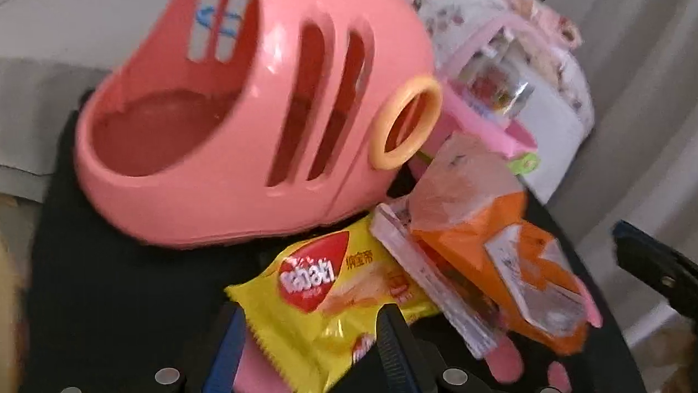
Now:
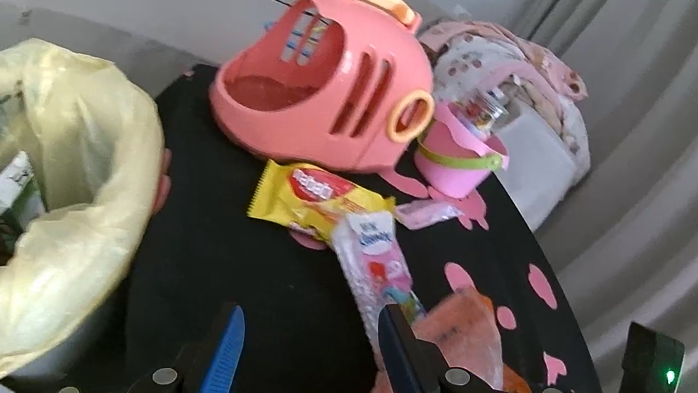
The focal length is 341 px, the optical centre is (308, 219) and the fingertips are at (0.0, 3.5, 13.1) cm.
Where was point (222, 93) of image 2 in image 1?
[88, 157]
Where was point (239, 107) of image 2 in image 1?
[113, 178]
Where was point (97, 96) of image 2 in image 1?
out of view
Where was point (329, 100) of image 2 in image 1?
[254, 125]
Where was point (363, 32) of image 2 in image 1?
out of view
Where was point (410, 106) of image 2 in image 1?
[408, 105]
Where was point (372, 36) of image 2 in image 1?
out of view
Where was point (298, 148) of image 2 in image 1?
[223, 224]
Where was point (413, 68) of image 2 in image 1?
[403, 38]
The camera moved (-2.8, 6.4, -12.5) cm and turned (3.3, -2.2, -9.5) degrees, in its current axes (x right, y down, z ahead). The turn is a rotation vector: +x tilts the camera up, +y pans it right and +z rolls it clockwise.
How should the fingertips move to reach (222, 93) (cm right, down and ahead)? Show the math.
Match in image 1: (88, 157)
Lens distortion: too large to triangulate
Depth ≈ 27.6 cm
Right of the camera ≈ -7.4 cm
Down from the camera ≈ -11.0 cm
Offset = (right, down, depth) - fingertips = (-7.4, -11.0, 27.6) - (0.0, 3.5, 13.1) = (-7.4, -14.5, 14.5) cm
Would the fingertips close on that exact spot? no
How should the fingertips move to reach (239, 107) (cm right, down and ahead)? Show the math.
Match in image 1: (113, 178)
Lens distortion: too large to triangulate
Depth ≈ 26.5 cm
Right of the camera ≈ -5.6 cm
Down from the camera ≈ -9.1 cm
Offset = (right, down, depth) - fingertips = (-5.6, -9.1, 26.5) - (0.0, 3.5, 13.1) = (-5.6, -12.6, 13.4) cm
Would the fingertips close on that exact spot? no
